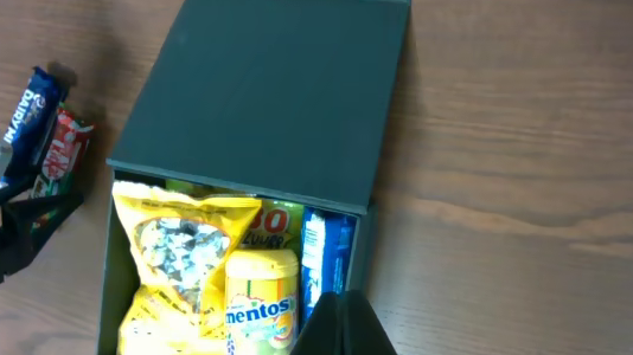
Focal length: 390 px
<question>From the camera, how far is the point at (91,104)?</question>
<answer>I'd say 0.399 m.</answer>
<question>Looking at this photo, what's the depth of the point at (359,326)?</question>
<answer>Somewhere near 0.072 m.</answer>
<question>I need to know: is the point at (332,19) over 0.67 m from the camera? Answer yes or no.</question>
<answer>no</answer>
